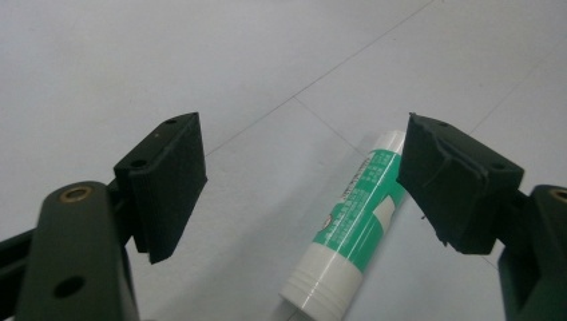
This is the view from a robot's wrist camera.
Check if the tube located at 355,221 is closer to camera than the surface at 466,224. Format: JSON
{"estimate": false}
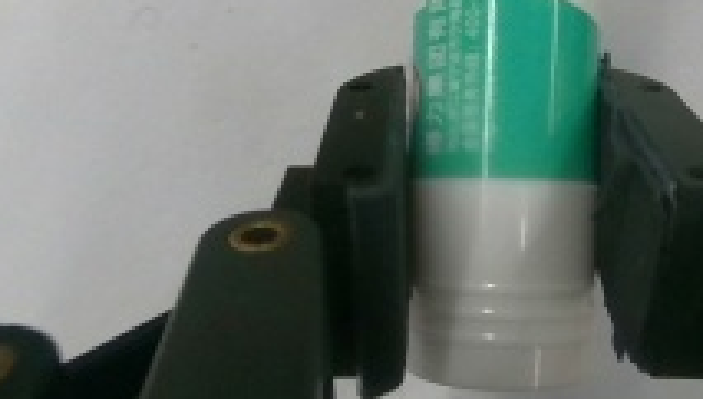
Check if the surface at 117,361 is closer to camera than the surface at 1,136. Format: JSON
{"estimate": true}
